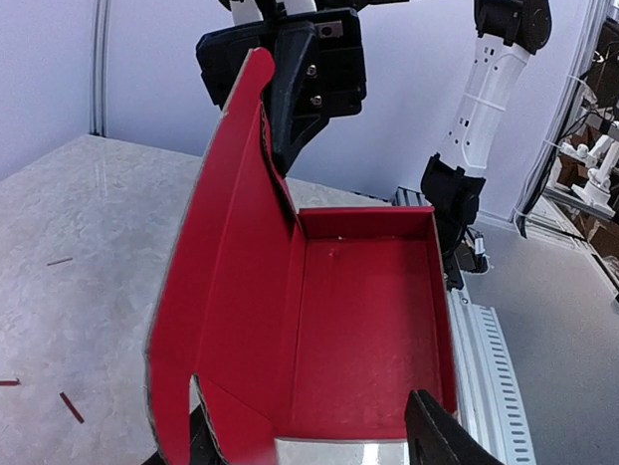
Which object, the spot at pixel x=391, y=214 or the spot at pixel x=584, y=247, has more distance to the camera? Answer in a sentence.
Between the spot at pixel x=391, y=214 and the spot at pixel x=584, y=247, the one lying at greater depth is the spot at pixel x=584, y=247.

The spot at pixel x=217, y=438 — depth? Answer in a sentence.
The image puts the spot at pixel x=217, y=438 at a depth of 80mm.

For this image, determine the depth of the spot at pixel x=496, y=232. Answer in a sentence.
The depth of the spot at pixel x=496, y=232 is 658mm.

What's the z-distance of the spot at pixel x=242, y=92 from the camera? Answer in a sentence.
The spot at pixel x=242, y=92 has a depth from the camera of 119mm.

